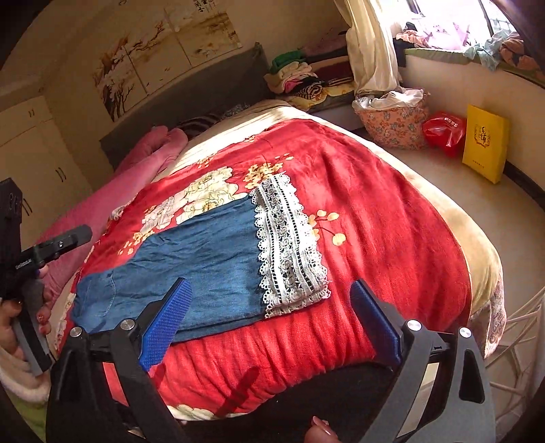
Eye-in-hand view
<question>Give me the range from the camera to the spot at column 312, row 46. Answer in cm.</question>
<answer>133 cm</answer>
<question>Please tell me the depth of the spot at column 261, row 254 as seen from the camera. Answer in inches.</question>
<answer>10 in</answer>
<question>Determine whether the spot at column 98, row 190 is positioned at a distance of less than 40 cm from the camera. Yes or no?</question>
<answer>No</answer>
